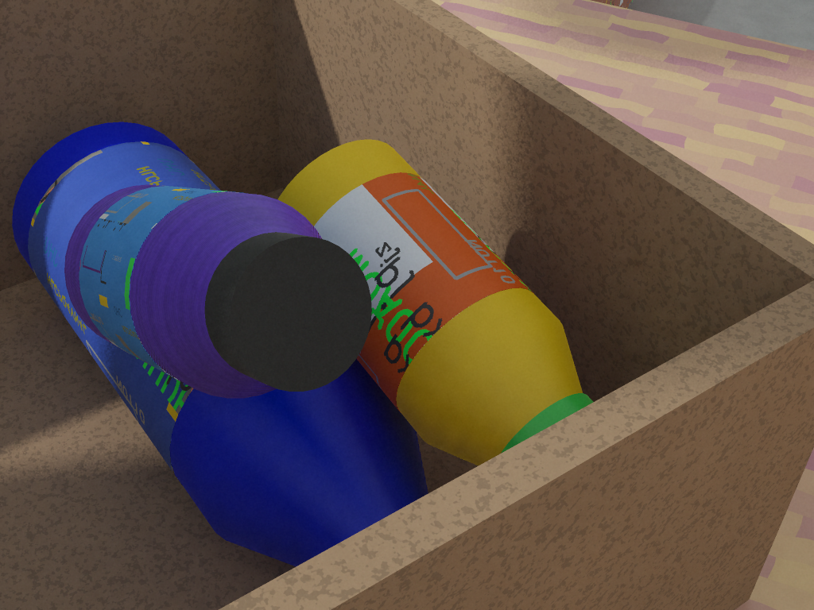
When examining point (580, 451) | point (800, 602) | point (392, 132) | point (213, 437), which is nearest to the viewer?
point (580, 451)

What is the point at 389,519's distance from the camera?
0.182 metres

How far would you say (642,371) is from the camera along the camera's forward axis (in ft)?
0.976

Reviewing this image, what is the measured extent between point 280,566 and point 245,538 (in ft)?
0.104

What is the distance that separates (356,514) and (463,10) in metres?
0.393

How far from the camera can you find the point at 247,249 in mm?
204

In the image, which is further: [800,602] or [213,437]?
[800,602]

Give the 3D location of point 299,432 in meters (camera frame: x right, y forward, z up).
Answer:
(-0.027, 0.272, -0.033)

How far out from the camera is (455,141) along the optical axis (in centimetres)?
33.3

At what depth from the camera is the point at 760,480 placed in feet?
0.847

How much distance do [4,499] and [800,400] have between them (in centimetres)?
23.3

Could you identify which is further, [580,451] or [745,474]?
[745,474]

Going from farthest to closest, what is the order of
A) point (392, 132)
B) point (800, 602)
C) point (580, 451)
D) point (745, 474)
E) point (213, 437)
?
1. point (392, 132)
2. point (800, 602)
3. point (213, 437)
4. point (745, 474)
5. point (580, 451)

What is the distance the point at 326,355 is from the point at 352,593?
0.052m

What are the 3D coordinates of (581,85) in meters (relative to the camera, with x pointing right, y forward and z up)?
(0.087, 0.535, 0.110)

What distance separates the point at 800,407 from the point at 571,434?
0.076 meters

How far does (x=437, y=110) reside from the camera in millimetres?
334

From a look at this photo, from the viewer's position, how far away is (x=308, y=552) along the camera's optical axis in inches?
10.77

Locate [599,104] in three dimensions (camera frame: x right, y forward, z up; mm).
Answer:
(94, 522, 98)

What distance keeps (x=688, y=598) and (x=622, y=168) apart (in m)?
0.113

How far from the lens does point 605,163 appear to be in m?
0.278

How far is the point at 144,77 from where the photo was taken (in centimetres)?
38.6
